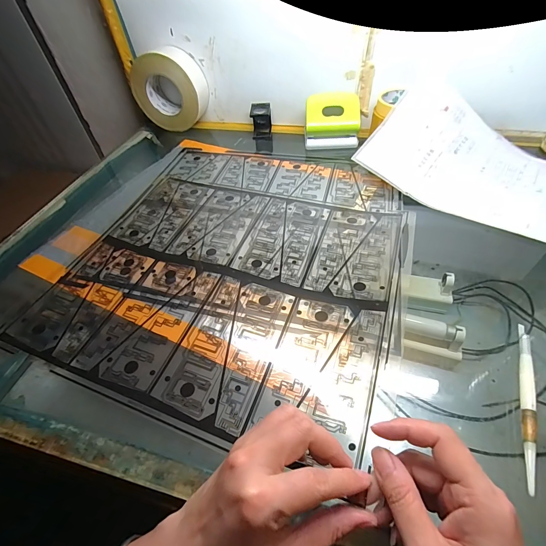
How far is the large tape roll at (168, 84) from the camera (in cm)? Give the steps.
Opposite edges: (169, 45), (168, 131)
Actual size across the view ≈ 17.4 cm
Size in pixels = √((169 − 168)² + (131 − 45)²) = 86 px
Focal length ≈ 290 px
Depth = focal length × actual size / size in pixels = 290 × 17.4 / 86 = 58.7 cm
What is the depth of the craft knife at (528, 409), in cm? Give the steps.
Opposite edges: (524, 327), (533, 496)
Actual size across the view ≈ 14.3 cm
Size in pixels = √((533 − 524)² + (496 − 327)²) = 169 px
Depth = focal length × actual size / size in pixels = 290 × 14.3 / 169 = 24.5 cm
